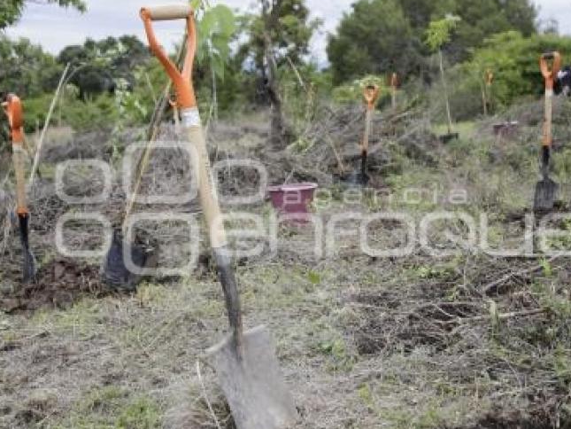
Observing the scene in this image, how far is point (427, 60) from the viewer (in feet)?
60.2

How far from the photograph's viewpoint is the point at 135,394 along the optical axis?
263cm

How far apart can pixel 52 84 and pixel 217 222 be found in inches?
545

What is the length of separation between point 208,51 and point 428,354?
2.12m

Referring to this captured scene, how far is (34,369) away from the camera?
2957 mm

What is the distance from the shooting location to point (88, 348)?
312cm

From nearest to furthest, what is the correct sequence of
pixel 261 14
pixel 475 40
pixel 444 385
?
pixel 444 385, pixel 261 14, pixel 475 40

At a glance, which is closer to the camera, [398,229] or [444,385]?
[444,385]

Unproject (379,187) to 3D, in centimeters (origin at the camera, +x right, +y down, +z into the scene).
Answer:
(91, -26, 645)

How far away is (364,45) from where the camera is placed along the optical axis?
22.5m

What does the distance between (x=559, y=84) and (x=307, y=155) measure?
811 cm

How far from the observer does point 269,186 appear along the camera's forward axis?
5969 mm

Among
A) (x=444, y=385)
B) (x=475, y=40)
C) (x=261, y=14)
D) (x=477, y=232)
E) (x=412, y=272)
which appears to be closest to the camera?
(x=444, y=385)

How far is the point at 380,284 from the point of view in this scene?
3434 mm

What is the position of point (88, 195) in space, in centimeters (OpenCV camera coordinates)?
(-154, -15, 528)

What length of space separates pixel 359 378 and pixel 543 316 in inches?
30.1

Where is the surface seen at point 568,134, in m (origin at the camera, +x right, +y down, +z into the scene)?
(3.46, -0.98, 8.05)

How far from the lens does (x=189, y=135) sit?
2277 millimetres

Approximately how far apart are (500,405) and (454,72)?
1342 centimetres

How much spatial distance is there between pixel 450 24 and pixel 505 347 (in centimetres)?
807

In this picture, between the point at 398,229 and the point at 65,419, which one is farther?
the point at 398,229

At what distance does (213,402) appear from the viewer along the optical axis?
2.29 metres

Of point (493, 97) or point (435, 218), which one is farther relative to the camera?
point (493, 97)
